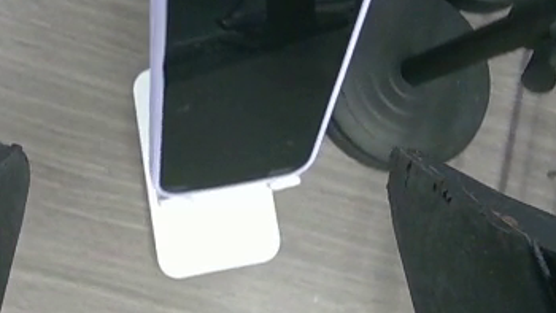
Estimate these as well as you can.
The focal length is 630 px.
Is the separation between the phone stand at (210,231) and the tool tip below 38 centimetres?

Yes.

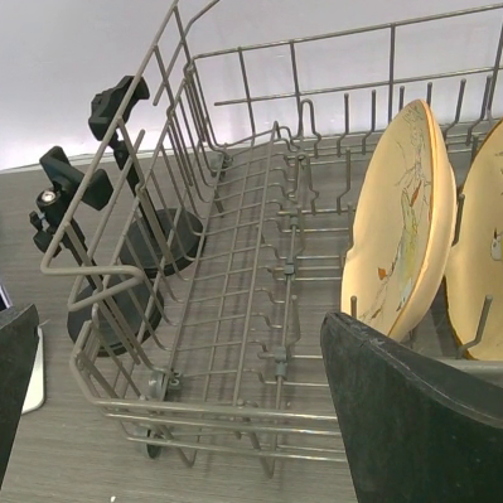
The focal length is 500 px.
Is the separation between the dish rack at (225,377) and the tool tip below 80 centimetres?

Yes.

